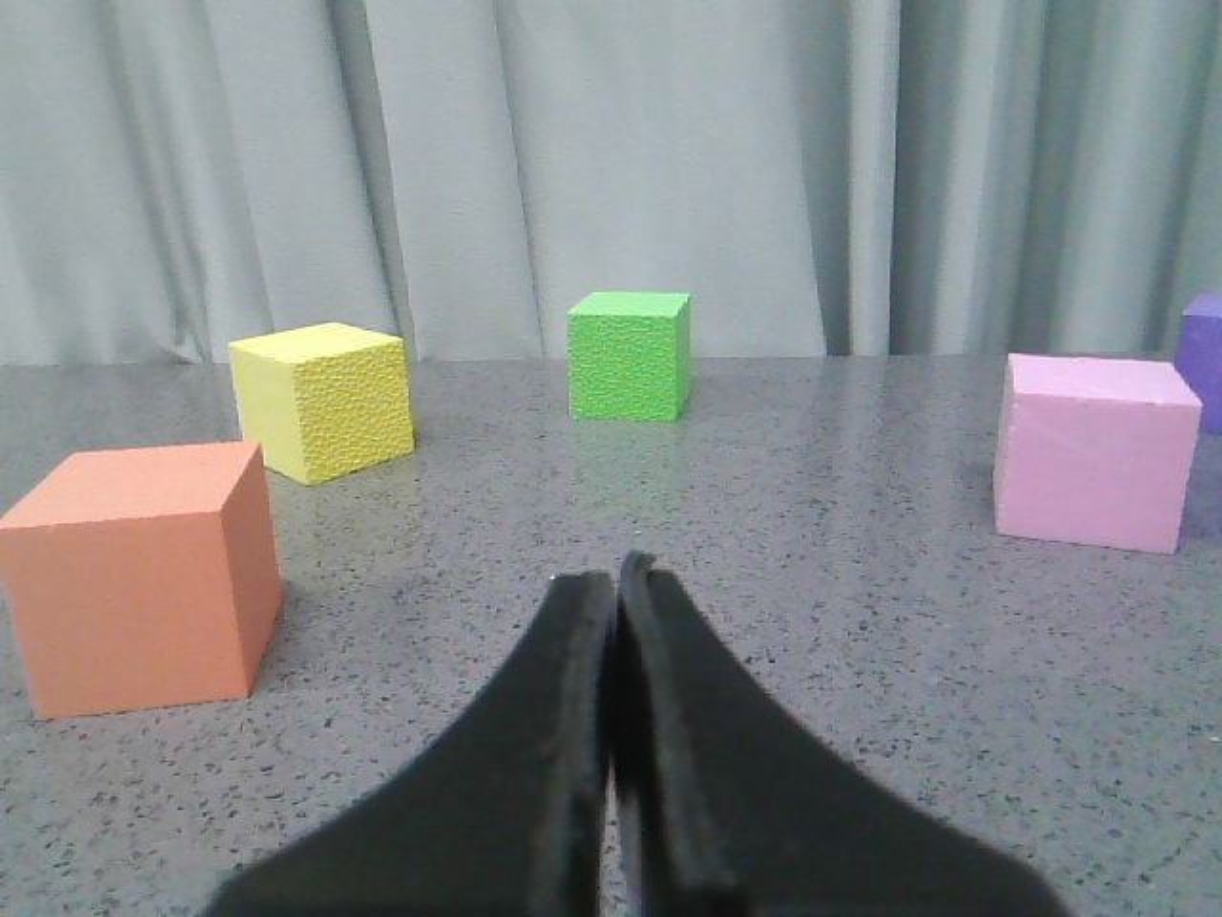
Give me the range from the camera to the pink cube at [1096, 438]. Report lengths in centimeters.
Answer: approx. 35.2 centimeters
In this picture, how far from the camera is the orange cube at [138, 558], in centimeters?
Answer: approx. 26.7 centimeters
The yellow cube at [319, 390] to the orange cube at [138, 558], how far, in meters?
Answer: approx. 0.179 meters
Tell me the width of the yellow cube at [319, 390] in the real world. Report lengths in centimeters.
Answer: approx. 8.4 centimeters
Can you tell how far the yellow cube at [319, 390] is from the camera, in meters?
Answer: approx. 0.438 meters
